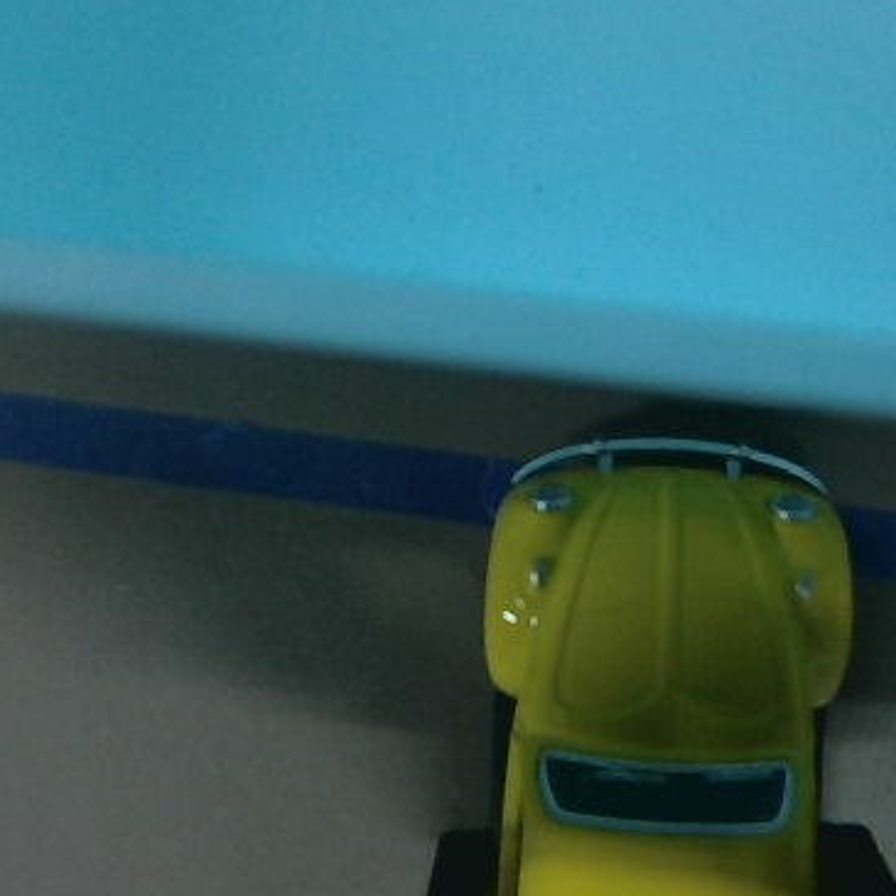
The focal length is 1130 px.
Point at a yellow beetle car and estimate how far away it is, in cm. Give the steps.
Location: (668, 583)
Edge pixels: (509, 756), (813, 756)
Size in pixels = 813 - 509 = 304 px
Actual size ~ 3.6 cm
Distance from the camera = focal length * actual size / size in pixels = 1130 * 3.6 / 304 = 13.4 cm
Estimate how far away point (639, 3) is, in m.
0.159
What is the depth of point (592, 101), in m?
0.159
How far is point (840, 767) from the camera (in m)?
0.166
